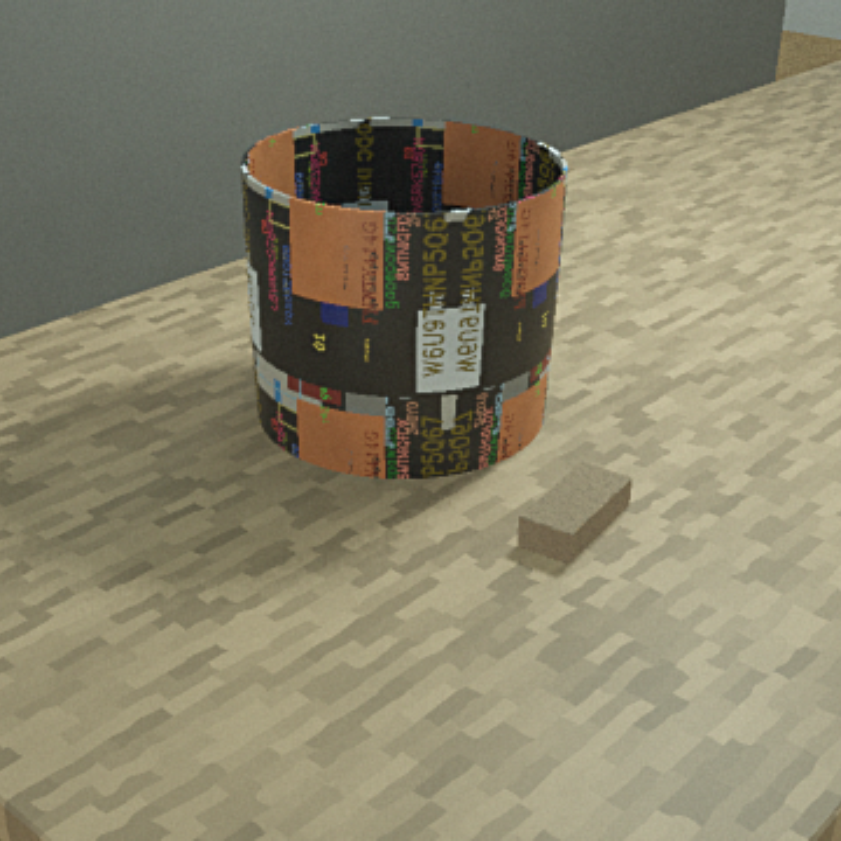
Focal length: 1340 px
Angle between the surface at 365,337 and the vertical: 1°
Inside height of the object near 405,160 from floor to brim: 179 millimetres
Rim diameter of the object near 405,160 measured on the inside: 208 millimetres
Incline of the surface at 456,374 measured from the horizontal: 88°
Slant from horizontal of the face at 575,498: 0°
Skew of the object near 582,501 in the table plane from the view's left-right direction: 57°
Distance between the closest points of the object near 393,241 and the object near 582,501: 58 millimetres
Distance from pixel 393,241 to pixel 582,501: 193 millimetres
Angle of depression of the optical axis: 28°
